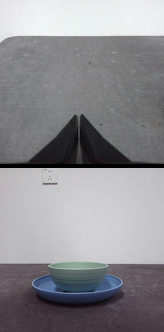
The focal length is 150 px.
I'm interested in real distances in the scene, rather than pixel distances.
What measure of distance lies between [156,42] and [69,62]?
0.401 m

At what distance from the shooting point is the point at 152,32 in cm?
73.1

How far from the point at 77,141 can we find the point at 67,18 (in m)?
0.648

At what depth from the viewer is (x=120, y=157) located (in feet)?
0.227

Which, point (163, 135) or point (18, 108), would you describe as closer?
point (163, 135)

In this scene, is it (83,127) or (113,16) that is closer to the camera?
(83,127)

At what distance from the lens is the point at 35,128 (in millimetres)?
263

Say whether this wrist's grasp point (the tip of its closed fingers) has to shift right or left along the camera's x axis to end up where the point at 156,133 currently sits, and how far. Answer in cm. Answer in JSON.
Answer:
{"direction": "right", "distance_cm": 12.4}

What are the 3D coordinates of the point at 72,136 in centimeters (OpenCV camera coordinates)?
(-0.6, 3.1, 8.8)

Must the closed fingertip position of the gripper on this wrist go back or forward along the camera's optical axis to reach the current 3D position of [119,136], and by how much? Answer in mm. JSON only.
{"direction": "forward", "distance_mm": 131}

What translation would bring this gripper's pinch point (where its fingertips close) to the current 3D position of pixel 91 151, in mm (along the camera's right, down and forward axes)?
(6, 3, -49)

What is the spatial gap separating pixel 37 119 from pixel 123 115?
0.159 metres

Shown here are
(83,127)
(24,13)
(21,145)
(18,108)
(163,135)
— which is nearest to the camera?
(83,127)

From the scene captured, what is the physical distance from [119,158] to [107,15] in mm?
695

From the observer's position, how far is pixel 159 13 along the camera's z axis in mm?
685

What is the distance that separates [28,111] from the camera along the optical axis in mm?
298

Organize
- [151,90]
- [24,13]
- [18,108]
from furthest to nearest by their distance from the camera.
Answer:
[24,13] > [151,90] > [18,108]

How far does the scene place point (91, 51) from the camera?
1.849 ft

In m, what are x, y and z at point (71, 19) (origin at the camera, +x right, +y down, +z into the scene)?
(-0.047, -0.273, 0.677)

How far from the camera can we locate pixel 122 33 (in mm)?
724

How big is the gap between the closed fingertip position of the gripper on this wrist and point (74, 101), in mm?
201

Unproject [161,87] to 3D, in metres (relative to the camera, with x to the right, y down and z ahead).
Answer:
(0.189, 0.014, 0.374)

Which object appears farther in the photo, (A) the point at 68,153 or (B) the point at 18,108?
(B) the point at 18,108

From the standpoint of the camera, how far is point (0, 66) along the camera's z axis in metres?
0.454

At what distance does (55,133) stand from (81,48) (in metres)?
0.403

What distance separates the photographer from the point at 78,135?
0.234 m

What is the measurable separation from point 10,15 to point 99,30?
15.36 inches
